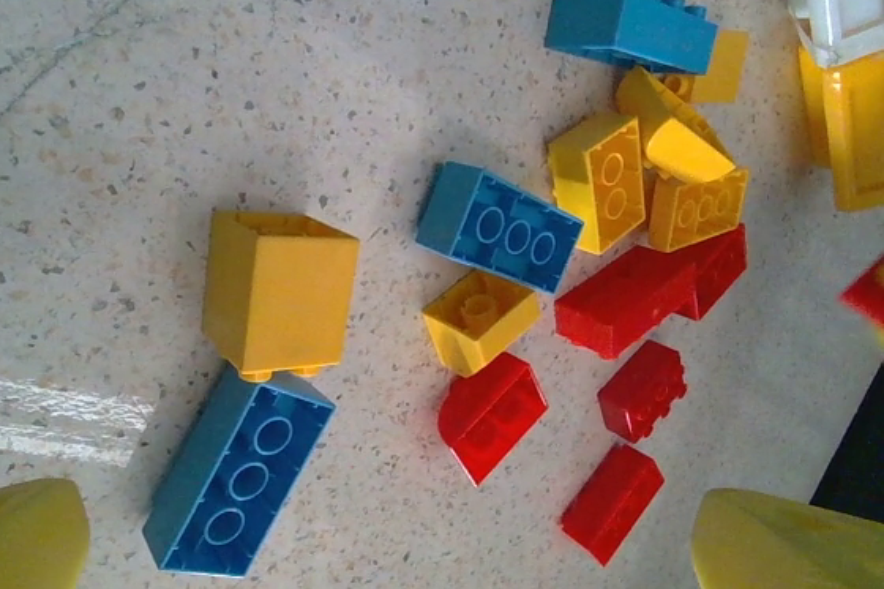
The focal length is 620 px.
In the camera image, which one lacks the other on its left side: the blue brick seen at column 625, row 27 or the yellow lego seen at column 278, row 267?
The yellow lego

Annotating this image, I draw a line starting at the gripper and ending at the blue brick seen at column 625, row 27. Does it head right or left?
Right

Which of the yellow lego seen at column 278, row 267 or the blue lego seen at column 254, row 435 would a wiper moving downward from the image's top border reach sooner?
The yellow lego

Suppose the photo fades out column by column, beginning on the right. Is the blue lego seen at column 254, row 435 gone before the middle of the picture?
No

